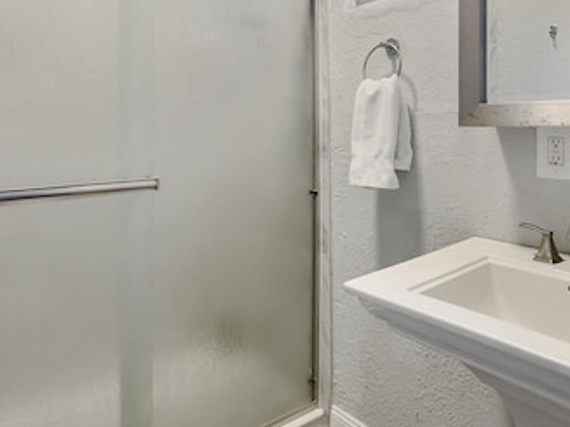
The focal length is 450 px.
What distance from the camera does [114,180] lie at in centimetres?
125

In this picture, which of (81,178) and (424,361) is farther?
(424,361)

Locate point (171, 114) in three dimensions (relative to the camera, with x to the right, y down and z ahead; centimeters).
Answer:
(-35, -31, 132)

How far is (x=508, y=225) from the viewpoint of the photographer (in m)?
1.17

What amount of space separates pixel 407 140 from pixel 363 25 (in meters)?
0.44

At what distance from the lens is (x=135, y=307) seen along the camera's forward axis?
134cm

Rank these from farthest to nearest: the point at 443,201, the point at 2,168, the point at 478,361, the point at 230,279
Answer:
the point at 230,279
the point at 443,201
the point at 2,168
the point at 478,361

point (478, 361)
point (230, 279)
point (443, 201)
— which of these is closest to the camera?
point (478, 361)

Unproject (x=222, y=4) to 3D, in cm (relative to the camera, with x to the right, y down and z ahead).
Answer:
(-21, -69, 137)

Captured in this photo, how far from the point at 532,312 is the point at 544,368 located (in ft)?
1.25

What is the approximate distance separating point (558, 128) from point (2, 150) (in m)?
1.32

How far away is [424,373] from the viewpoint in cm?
142

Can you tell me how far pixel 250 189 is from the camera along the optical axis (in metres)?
1.55

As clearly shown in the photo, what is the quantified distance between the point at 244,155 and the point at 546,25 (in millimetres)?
930

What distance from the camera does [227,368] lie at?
1.59 meters

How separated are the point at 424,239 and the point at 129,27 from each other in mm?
1057

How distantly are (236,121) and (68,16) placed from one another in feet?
1.95

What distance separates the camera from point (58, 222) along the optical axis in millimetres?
1170

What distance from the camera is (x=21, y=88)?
1056 millimetres

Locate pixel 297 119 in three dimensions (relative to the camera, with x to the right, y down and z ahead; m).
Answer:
(0.04, -0.36, 1.62)

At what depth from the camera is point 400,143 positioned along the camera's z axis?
1.30 metres

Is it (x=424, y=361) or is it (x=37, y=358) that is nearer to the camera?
(x=37, y=358)

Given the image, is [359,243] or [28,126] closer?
[28,126]
